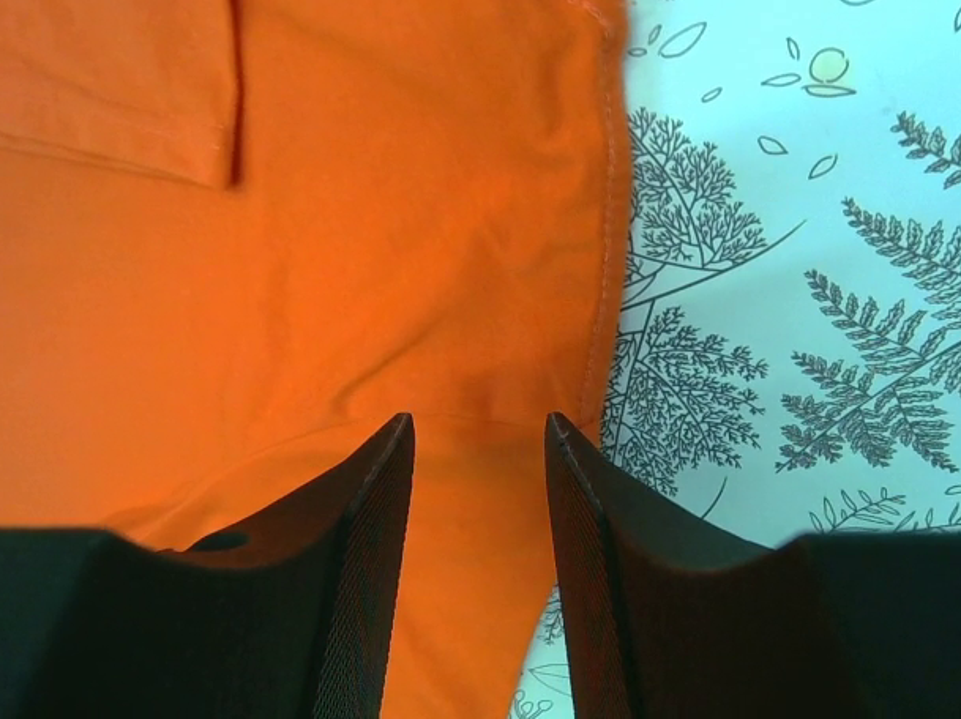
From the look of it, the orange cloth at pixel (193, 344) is 0.22 m from the camera.
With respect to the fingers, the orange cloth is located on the left.
